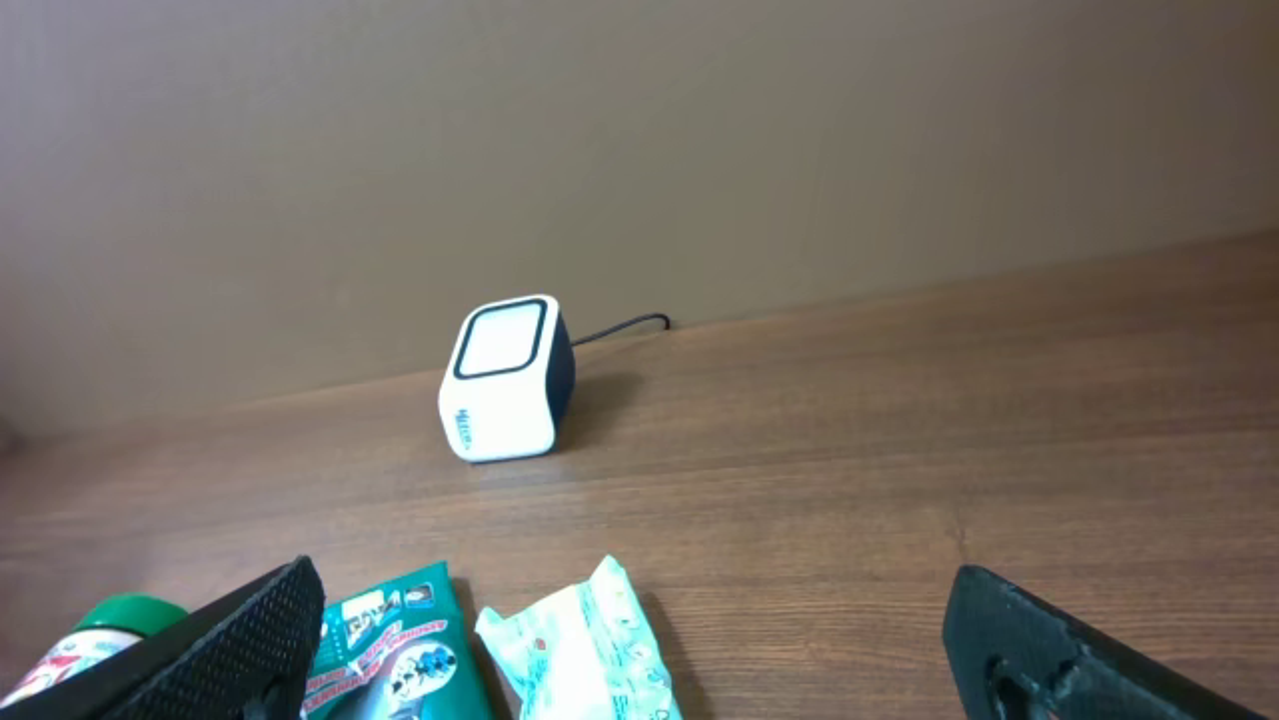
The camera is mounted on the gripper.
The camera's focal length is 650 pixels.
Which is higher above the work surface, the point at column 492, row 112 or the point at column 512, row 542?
The point at column 492, row 112.
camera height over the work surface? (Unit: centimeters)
26.0 cm.
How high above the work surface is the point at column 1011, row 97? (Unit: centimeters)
14.9 cm.
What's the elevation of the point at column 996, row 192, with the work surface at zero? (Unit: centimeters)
7.5 cm.
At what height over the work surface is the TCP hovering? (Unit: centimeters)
19.0 cm.
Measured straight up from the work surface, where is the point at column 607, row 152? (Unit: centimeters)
18.0 cm.
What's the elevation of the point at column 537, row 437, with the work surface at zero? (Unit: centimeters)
1.8 cm.
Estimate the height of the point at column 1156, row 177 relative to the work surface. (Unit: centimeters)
6.2 cm.
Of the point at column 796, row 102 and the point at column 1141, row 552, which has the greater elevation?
The point at column 796, row 102.
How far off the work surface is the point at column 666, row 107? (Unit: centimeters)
20.4 cm.
